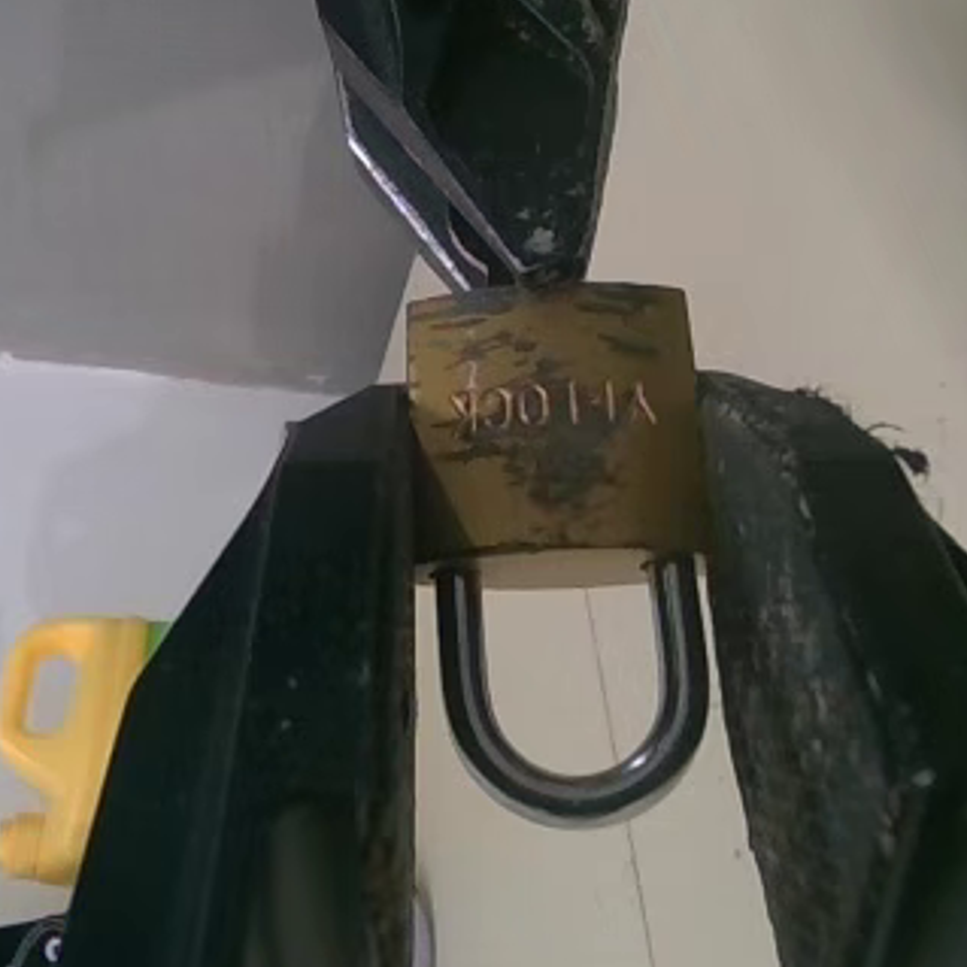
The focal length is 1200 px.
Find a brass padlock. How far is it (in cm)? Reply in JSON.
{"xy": [556, 395], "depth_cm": 9.2}
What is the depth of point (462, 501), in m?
0.09
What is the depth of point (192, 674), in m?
0.07
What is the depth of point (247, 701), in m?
0.06
